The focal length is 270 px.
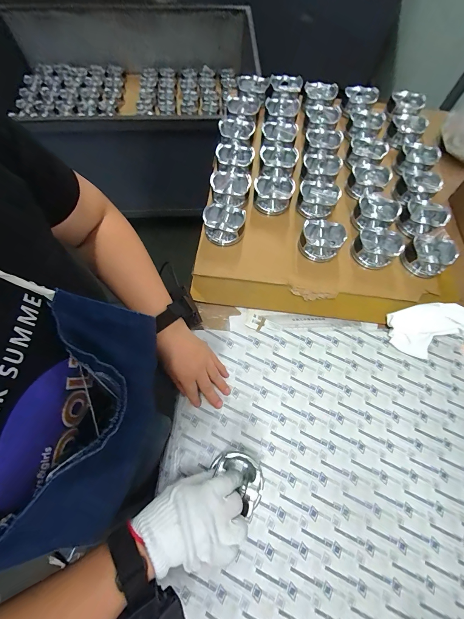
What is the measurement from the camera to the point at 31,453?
184 millimetres

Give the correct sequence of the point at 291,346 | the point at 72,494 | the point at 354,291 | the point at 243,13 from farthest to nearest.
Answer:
the point at 243,13 → the point at 354,291 → the point at 291,346 → the point at 72,494

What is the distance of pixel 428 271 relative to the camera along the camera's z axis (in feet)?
1.71

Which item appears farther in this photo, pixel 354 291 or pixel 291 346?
pixel 354 291

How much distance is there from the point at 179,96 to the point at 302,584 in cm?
172.7

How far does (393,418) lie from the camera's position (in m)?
0.44

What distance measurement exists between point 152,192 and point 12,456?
1.27 meters

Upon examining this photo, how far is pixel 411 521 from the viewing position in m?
0.39

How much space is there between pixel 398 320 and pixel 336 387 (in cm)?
16.9

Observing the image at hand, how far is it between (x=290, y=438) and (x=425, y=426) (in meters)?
0.22

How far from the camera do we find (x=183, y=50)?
4.562 feet

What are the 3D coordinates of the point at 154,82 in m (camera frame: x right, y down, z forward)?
(-0.382, -1.115, 1.337)

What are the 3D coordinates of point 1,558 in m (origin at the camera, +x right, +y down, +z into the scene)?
(-0.142, 0.153, 0.167)

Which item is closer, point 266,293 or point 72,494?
point 72,494

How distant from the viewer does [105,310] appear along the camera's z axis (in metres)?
0.23

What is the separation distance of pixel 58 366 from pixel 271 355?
33.3 cm

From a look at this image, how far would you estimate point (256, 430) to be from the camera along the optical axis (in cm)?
42.6

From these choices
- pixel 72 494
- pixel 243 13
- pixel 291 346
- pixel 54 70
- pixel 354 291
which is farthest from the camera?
pixel 54 70

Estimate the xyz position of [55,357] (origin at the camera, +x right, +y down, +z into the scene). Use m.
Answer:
(-0.133, 0.036, 0.205)

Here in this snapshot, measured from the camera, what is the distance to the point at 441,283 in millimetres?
530

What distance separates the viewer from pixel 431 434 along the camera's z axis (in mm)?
432

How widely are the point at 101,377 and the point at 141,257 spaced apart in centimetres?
22.8
